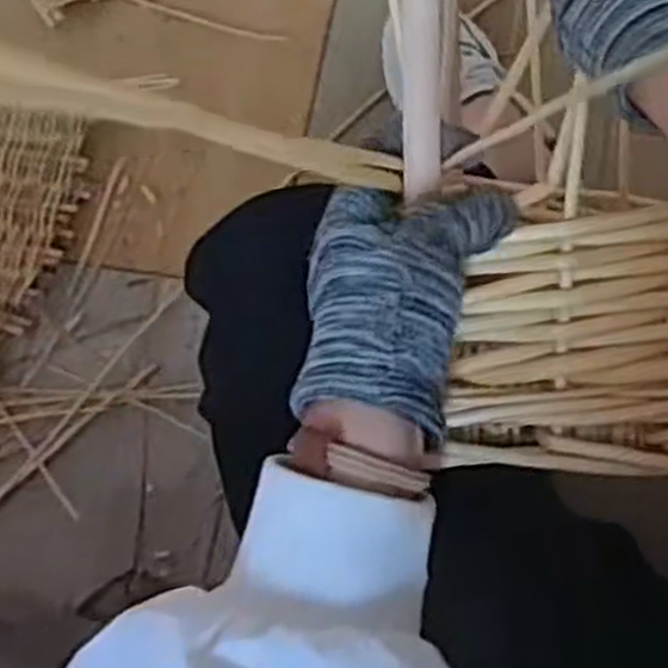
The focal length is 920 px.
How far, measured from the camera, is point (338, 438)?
0.32 meters

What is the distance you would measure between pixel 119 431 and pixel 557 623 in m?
0.50

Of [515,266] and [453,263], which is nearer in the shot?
[453,263]

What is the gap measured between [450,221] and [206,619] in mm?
151

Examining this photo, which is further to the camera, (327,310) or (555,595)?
(555,595)

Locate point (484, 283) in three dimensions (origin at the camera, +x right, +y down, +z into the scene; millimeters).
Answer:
(63, -21, 380)

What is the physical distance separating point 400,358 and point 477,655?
0.26m

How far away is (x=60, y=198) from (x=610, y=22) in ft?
2.34

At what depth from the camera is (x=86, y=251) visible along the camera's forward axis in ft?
3.04

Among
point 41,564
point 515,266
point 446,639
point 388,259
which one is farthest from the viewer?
point 41,564

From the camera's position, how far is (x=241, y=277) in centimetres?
44.9

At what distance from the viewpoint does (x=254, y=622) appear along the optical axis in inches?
11.99

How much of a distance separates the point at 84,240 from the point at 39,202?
54 mm

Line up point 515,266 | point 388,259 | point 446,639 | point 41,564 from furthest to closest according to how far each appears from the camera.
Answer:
point 41,564, point 446,639, point 515,266, point 388,259

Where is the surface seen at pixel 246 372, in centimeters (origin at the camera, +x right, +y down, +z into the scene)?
(-3.7, 1.5, 45.1)

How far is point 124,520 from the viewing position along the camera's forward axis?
0.90 m

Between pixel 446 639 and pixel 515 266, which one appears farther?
pixel 446 639

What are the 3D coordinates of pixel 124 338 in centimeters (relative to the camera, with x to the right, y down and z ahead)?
(-18.5, -0.2, 91.9)

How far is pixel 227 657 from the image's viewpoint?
0.30 metres

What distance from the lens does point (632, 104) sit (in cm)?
31.2

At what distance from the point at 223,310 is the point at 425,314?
0.15 meters

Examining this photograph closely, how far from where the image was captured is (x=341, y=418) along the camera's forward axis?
327 millimetres

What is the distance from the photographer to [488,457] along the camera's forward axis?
0.40 meters
